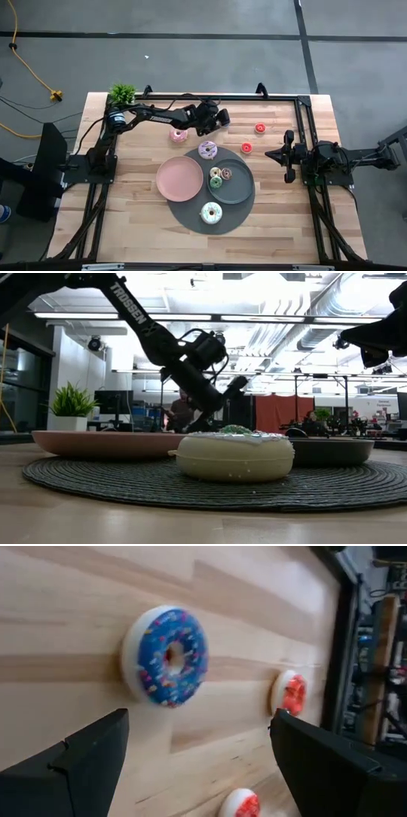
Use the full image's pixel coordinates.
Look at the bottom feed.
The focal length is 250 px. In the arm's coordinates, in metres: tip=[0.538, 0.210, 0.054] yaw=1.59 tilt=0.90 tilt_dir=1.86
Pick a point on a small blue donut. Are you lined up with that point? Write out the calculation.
Small blue donut: pixel (165, 656)
Where the gripper would land if it went straight down: (147, 710)
Offset right in the picture ≈ -0.004 m
Offset up in the picture ≈ 0.028 m
Picture right, in the arm's axes = (cos(yaw), sin(yaw)) = (cos(1.59), sin(1.59)) = (-0.019, 1.000)
Picture up, in the arm's axes = (-sin(yaw), cos(yaw)) = (-1.000, -0.019)
Move = offset right * picture right + offset up * picture up = -0.004 * (-0.019, 1.000) + 0.028 * (-1.000, -0.019) = (-0.028, -0.005) m
Target = tip + move = (0.538, 0.210) + (-0.028, -0.005) = (0.510, 0.205) m
Length of the move = sqrt((-0.028)^2 + (-0.005)^2) = 0.028 m
Lined up (within 0.02 m)? 0.028 >= 0.02, so no
